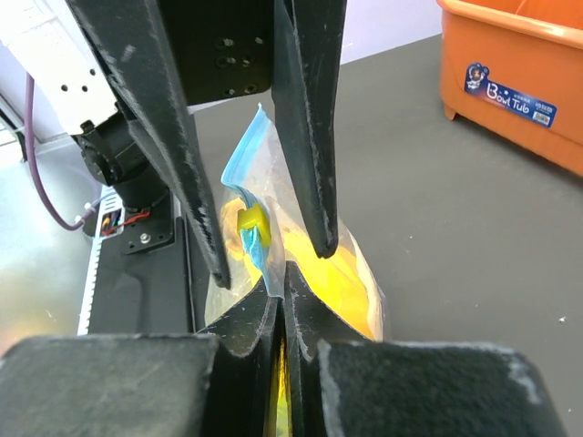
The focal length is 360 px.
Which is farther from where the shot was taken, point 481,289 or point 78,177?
point 78,177

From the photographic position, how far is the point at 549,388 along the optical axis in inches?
11.14

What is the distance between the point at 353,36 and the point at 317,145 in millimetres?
754

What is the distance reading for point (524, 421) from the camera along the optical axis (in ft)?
0.098

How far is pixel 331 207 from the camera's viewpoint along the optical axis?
0.109 meters

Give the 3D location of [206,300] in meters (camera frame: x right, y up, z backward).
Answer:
(-0.097, -0.090, -0.406)

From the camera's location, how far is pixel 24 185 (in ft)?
2.101

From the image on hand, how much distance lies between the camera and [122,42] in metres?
0.083

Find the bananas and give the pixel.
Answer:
(351, 273)

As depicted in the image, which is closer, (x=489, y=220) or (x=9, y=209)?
(x=489, y=220)

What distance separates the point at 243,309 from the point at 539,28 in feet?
1.332

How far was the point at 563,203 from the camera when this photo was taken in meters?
0.395

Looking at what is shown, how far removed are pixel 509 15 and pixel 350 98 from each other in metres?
0.290

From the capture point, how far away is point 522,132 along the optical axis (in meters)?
0.420

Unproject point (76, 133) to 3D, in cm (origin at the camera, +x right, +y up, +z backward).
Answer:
(-24.5, 10.1, -40.4)

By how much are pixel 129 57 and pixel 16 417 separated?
0.261 feet

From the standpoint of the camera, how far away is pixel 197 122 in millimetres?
672

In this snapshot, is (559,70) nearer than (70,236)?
Yes
